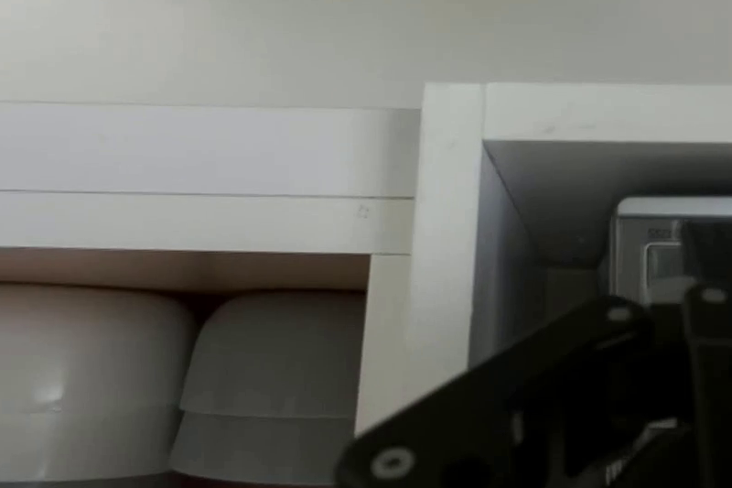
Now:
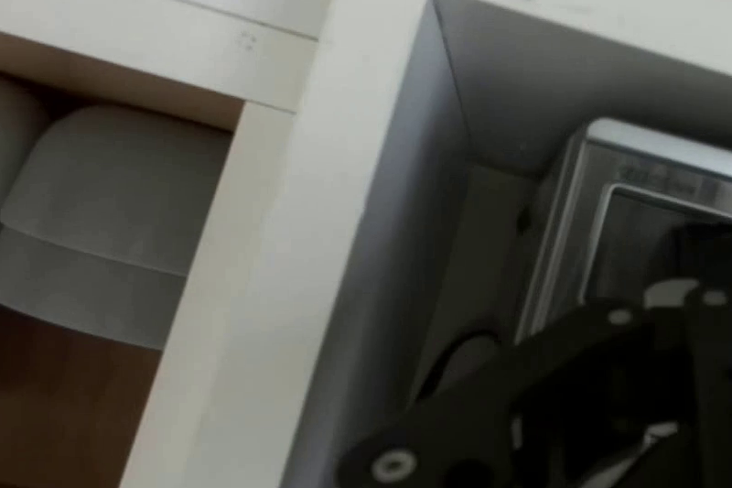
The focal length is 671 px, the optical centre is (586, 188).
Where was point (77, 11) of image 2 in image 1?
[248, 223]
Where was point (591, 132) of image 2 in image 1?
[620, 210]
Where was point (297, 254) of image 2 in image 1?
[435, 349]
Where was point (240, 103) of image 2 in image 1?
[367, 257]
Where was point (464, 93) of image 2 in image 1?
[522, 208]
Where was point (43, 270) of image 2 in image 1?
[225, 439]
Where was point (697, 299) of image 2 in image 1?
on the gripper
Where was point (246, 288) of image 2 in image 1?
[406, 383]
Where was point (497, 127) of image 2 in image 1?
[555, 229]
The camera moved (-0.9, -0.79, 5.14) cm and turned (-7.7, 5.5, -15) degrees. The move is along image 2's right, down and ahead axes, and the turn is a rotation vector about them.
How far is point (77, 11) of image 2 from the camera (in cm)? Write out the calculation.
In image 1: (248, 223)
Lens distortion: small
Without the rotation = (248, 223) rotated by (7.7, -5.5, 15) degrees = (174, 29)
Disparity in x = 174 - 77 = 97 px
Pixels from centre = 174 - 586 = -412 px
Depth = (focal length * move right - pixels from centre * move ahead) / disparity = (671 * (-0.9) - (-412) * 5.14) / 97 = (-603.9 - (-2117.68)) / 97 = 1513.78 / 97 = 15.6 cm
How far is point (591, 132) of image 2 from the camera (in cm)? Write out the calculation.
In image 1: (620, 210)
Lens distortion: small
Without the rotation = (620, 210) rotated by (7.7, -5.5, 15) degrees = (561, 120)
Disparity in x = 561 - 591 = -30 px
Pixels from centre = 561 - 586 = -25 px
Depth = (focal length * move right - pixels from centre * move ahead) / disparity = (671 * (-0.9) - (-25) * 5.14) / (-30) = (-603.9 - (-128.5)) / (-30) = -475.4 / (-30) = 15.8 cm
